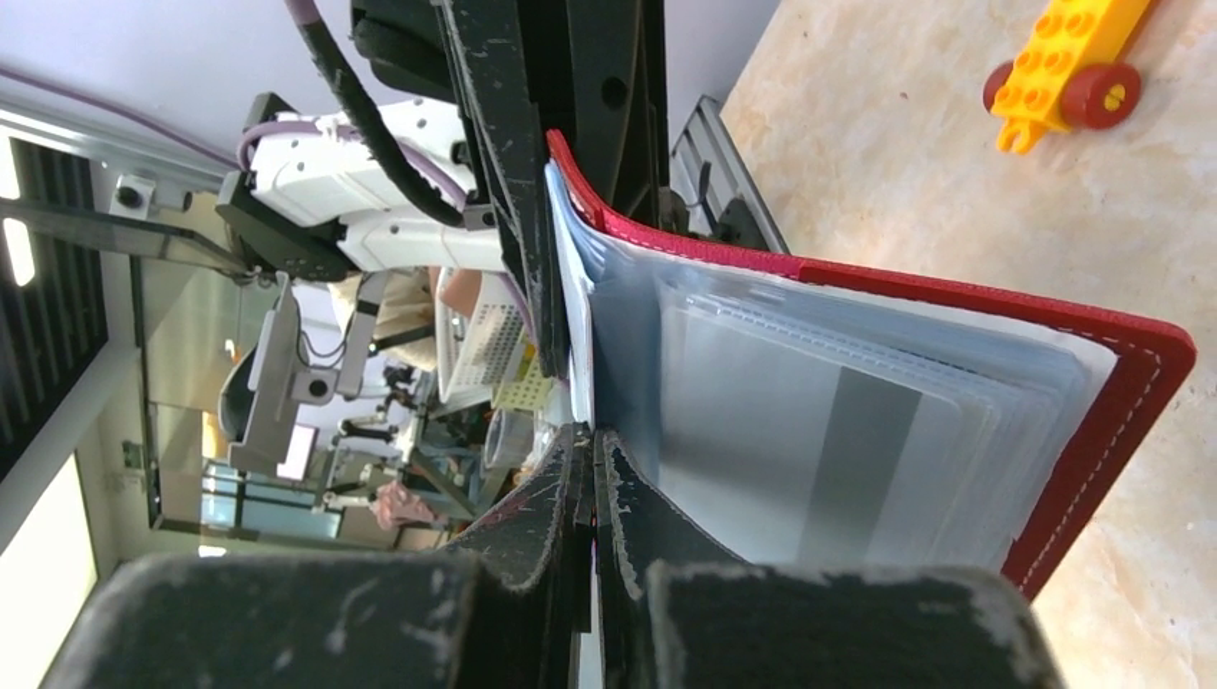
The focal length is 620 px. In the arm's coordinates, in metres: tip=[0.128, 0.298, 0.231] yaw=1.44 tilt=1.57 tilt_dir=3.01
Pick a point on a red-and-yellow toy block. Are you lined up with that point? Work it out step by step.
Red-and-yellow toy block: at (1067, 89)
Going straight down, the gripper lands at: (1152, 575)
Error right in the image ≈ 0.084 m, ignoring height (the point only appears left of the landing spot because of the viewpoint)
Error up in the image ≈ 0.179 m
Image right, in the arm's axes = (cos(yaw), sin(yaw)) = (cos(1.44), sin(1.44)) = (0.130, 0.991)
Image up, in the arm's axes = (-sin(yaw), cos(yaw)) = (-0.991, 0.130)
Move = error right × image right + error up × image up = 0.084 × (0.130, 0.991) + 0.179 × (-0.991, 0.130) = (-0.166, 0.107) m
Target = tip + move = (0.128, 0.298) + (-0.166, 0.107) = (-0.038, 0.405) m
Distance to move = √((-0.166)² + 0.107²) = 0.197 m
Lined up (within 0.02 m)? 0.197 ≥ 0.02, so no
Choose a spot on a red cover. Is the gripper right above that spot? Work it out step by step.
Red cover: at (1151, 345)
Going straight down, the gripper lands at: (1152, 575)
Error right in the image ≈ 0.089 m
Error up in the image ≈ -0.022 m, ignoring height (the point only appears above the landing spot because of the viewpoint)
Image right, in the arm's axes = (cos(yaw), sin(yaw)) = (cos(1.44), sin(1.44)) = (0.130, 0.991)
Image up, in the arm's axes = (-sin(yaw), cos(yaw)) = (-0.991, 0.130)
Move = error right × image right + error up × image up = 0.089 × (0.130, 0.991) + (-0.022) × (-0.991, 0.130) = (0.033, 0.085) m
Target = tip + move = (0.128, 0.298) + (0.033, 0.085) = (0.161, 0.383) m
Distance to move = √(0.033² + 0.085²) = 0.091 m
Lined up (within 0.02 m)? 0.091 ≥ 0.02, so no
